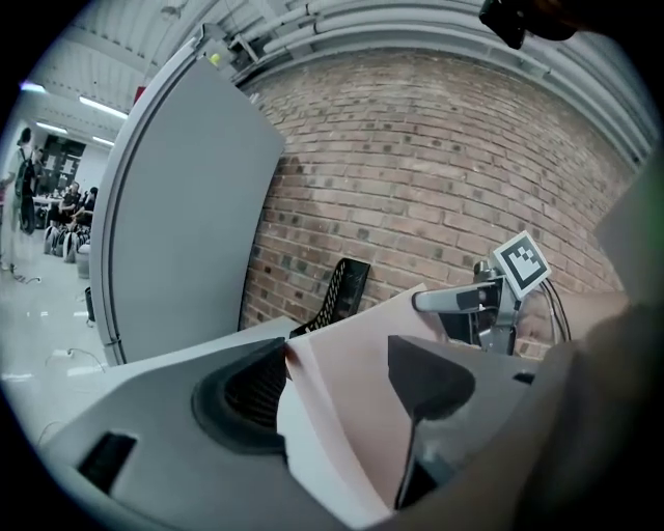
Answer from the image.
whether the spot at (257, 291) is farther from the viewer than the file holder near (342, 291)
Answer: Yep
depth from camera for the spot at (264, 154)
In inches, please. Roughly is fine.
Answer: About 20 in
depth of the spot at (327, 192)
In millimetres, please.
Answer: About 582 mm
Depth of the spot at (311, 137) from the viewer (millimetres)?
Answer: About 616 mm
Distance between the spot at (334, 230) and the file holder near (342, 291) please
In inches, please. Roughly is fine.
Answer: About 9 in
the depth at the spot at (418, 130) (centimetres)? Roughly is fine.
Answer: About 46 cm
